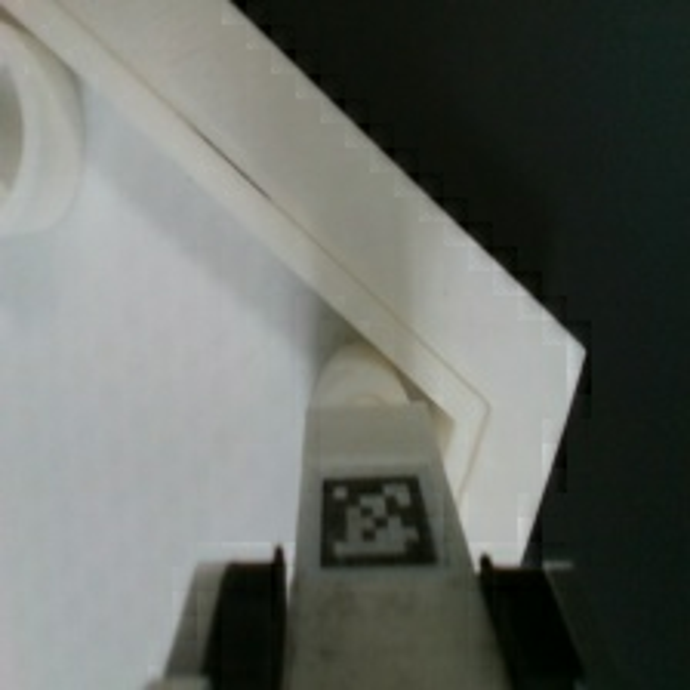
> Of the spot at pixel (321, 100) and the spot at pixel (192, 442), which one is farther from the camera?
the spot at pixel (192, 442)
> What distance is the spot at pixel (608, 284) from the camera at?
about 16.4 centimetres
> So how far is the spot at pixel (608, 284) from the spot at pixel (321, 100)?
about 10.5 centimetres
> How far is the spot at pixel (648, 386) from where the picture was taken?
about 16.8 centimetres
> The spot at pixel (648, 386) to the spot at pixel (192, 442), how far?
about 15.5 centimetres
